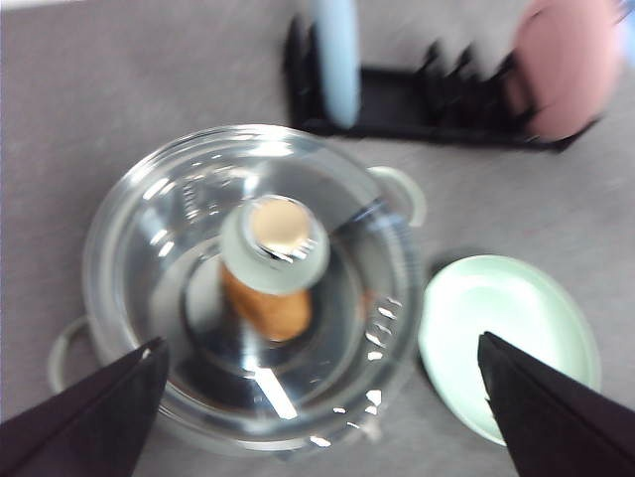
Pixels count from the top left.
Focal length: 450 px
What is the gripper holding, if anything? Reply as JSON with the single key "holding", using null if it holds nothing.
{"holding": null}

distance camera the point at [350, 355]
About 15.3 inches.

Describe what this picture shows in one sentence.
A shiny metal pot with pale handles sits on a grey surface with a pale-and-orange object inside it, next to a light green plate and a black rack holding a blue and a pink plate, with two dark gripper fingers at the bottom corners.

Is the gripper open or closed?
The gripper is open.

Give me the range from the camera to the point at [194, 150].
13.8 inches, roughly.

how far apart the spot seen at [270, 306] and the point at [515, 165]
About 17.4 inches.

